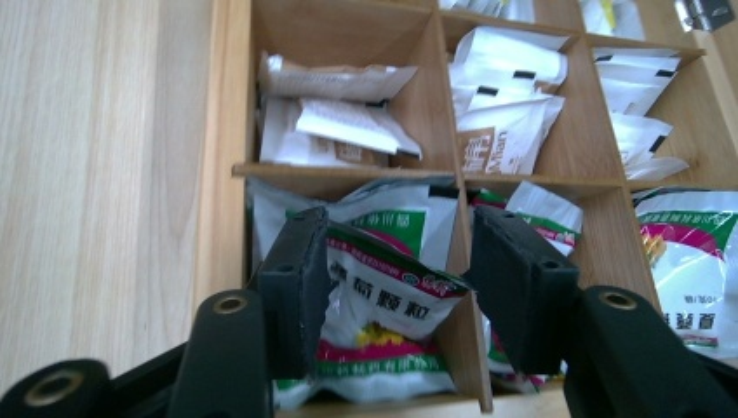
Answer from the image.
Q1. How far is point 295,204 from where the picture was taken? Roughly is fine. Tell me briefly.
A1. The camera is 12 centimetres from point 295,204.

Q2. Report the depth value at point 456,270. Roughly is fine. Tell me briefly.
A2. Somewhere near 12 centimetres.

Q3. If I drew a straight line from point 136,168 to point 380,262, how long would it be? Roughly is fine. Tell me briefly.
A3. Approximately 13 centimetres.

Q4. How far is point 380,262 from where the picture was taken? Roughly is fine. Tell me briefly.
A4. Its depth is about 11 centimetres.

